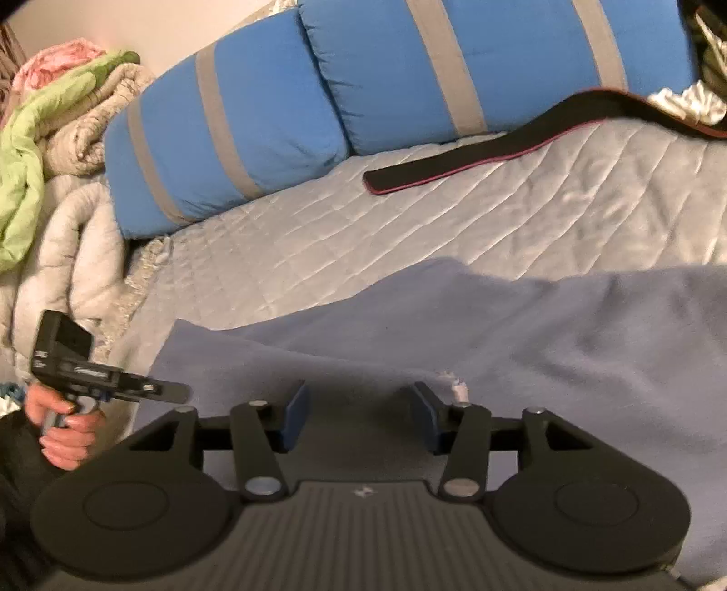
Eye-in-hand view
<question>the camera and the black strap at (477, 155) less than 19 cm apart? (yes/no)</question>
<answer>no</answer>
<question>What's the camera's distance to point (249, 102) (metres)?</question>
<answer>0.464 m</answer>
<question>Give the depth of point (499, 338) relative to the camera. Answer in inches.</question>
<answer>7.8 in</answer>
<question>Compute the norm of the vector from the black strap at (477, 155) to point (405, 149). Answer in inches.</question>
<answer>4.9 in</answer>
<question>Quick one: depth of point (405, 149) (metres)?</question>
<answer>0.459 m</answer>
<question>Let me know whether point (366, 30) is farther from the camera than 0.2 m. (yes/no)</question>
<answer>yes</answer>
